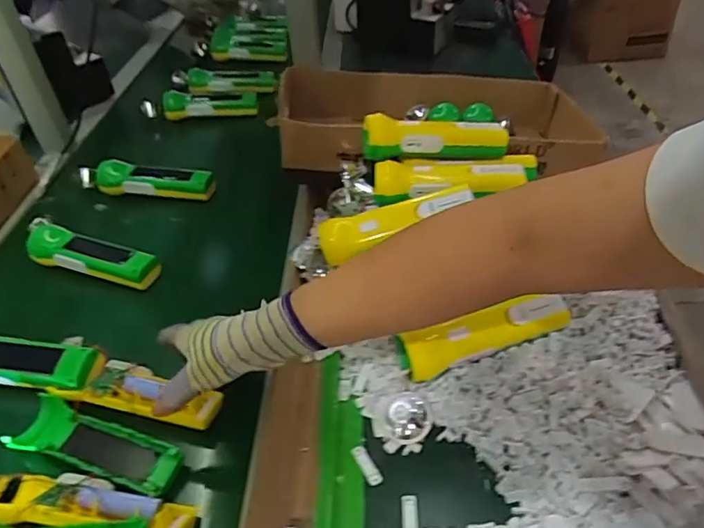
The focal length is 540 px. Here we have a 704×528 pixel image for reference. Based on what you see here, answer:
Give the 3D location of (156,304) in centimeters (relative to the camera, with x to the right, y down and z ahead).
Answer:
(-34.0, 7.1, 94.6)

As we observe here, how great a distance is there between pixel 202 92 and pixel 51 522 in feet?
2.743

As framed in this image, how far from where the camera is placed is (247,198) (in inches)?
47.01

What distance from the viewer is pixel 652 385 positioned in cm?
47.8

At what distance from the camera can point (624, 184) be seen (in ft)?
1.078

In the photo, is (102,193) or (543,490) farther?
(102,193)

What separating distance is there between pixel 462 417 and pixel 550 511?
0.326ft

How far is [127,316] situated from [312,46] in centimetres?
56.4

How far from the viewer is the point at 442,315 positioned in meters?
0.419

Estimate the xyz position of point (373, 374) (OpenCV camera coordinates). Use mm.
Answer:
(21, 106, 517)

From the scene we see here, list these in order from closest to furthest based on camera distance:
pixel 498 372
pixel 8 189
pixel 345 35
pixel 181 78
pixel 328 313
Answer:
1. pixel 328 313
2. pixel 498 372
3. pixel 8 189
4. pixel 181 78
5. pixel 345 35

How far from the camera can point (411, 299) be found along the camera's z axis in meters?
0.405

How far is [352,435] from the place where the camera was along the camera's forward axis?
0.486 meters

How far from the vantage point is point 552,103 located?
0.834 m

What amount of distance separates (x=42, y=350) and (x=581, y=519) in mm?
510

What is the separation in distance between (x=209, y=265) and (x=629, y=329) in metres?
0.980

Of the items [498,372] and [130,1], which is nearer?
[498,372]

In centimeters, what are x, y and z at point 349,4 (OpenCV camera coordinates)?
(-0.6, -62.7, 130.0)

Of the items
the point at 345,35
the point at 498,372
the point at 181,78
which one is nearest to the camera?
the point at 498,372

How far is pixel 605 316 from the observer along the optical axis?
51.8 cm

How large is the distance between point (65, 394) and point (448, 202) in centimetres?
42.0

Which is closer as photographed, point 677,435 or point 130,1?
point 677,435

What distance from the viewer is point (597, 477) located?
409 mm
